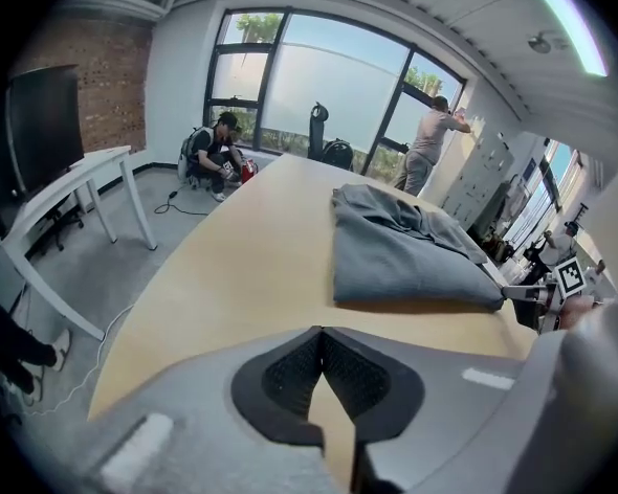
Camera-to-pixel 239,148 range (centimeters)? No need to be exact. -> Measured from the camera, pixel 239,148 is 206 cm away.
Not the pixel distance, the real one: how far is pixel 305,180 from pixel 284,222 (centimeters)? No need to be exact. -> The Euclidean distance from pixel 305,180 to pixel 284,222 measures 25 cm.
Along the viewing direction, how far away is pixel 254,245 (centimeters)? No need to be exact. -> As far as I can tell, pixel 254,245 is 21 cm from the camera.
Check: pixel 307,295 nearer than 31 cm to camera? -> yep
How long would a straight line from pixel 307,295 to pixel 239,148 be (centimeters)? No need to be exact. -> The distance separating pixel 307,295 and pixel 239,148 is roughly 265 cm.
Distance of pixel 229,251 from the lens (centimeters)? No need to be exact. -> The depth of pixel 229,251 is 19 cm.
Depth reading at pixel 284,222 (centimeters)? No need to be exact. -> Pixel 284,222 is at a depth of 27 cm.
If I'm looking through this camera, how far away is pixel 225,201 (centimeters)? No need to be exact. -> Pixel 225,201 is at a depth of 28 cm.
